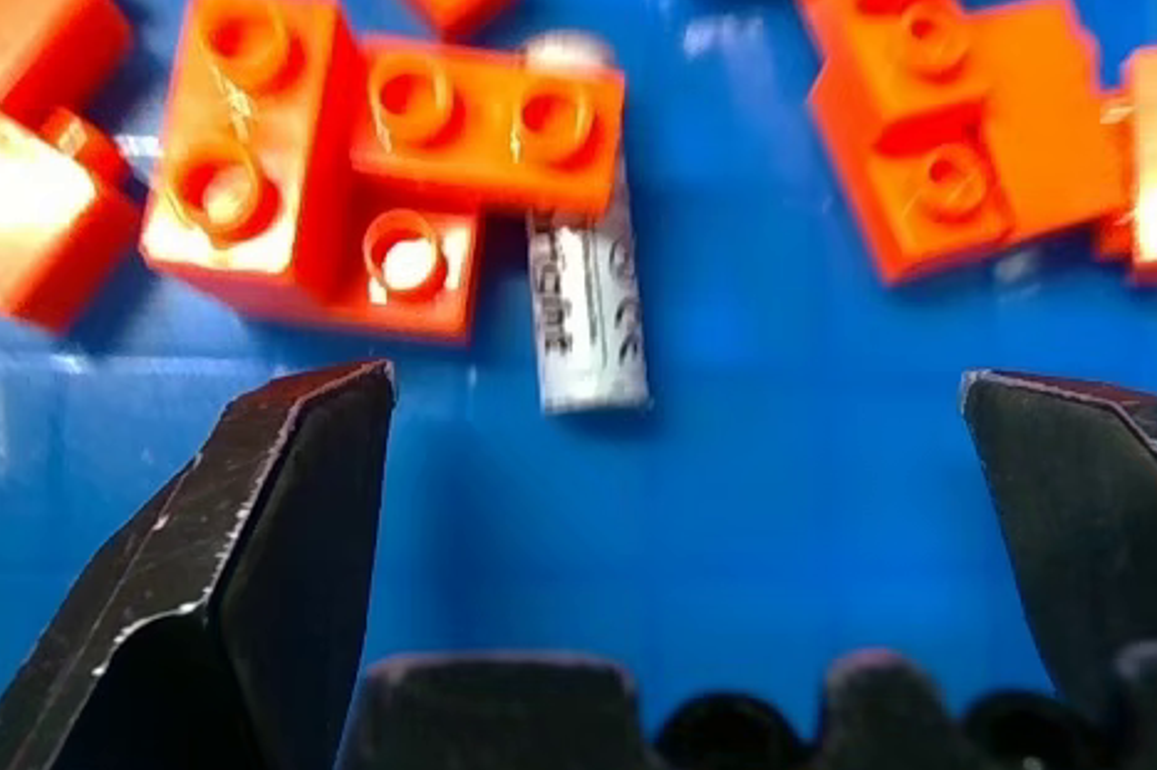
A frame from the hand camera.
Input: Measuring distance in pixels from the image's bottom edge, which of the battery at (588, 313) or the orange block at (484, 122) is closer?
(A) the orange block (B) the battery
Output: B
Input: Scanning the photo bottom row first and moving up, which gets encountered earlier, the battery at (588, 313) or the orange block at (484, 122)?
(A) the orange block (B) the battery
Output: B
